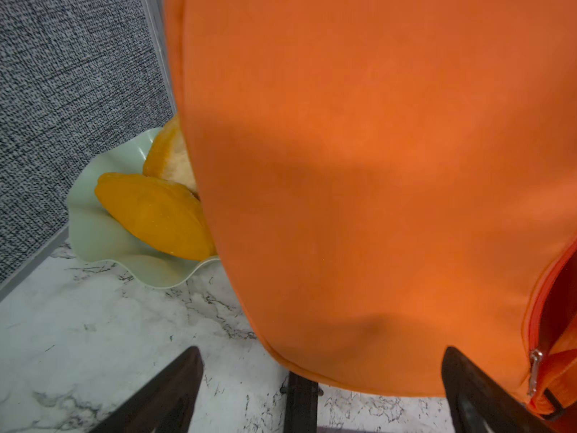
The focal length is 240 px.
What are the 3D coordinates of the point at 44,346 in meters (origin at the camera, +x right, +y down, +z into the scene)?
(-0.202, 0.102, 0.227)

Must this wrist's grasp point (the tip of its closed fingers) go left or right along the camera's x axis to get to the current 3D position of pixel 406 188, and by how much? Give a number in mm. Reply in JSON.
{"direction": "right", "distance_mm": 32}

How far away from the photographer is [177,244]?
0.27 metres

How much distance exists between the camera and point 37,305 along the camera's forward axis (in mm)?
248

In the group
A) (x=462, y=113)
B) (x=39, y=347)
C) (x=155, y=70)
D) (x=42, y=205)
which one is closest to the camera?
(x=462, y=113)

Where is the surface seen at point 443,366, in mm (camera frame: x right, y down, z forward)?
(52, 47, 74)

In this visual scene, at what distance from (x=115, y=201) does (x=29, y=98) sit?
17.4cm

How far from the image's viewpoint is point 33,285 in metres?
0.26

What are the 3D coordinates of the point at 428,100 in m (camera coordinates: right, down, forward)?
(0.044, -0.034, 0.071)

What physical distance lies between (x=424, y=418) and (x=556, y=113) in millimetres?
244

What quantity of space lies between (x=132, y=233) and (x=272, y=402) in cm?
21.0

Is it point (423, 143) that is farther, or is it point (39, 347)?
point (39, 347)

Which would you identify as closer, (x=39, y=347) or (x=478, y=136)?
(x=478, y=136)

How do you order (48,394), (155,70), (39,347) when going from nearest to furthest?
(48,394) < (39,347) < (155,70)

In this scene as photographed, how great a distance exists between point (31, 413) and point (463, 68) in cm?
32.6

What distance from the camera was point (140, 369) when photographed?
0.717 ft

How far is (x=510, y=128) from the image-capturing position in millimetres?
72

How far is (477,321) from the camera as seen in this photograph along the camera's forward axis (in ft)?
0.39

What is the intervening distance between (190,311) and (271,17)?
0.815ft

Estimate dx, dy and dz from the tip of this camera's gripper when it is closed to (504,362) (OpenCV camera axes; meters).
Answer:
(0.112, 0.027, 0.030)

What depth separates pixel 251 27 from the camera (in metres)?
0.07

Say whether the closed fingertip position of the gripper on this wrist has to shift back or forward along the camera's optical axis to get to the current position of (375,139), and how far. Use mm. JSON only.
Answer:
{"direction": "back", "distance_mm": 17}

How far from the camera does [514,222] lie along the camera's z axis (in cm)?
8.8

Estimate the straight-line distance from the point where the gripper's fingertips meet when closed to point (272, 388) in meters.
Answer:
0.15

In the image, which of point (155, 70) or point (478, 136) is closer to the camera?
point (478, 136)

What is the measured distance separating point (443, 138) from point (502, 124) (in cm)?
1.9

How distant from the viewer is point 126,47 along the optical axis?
0.42 metres
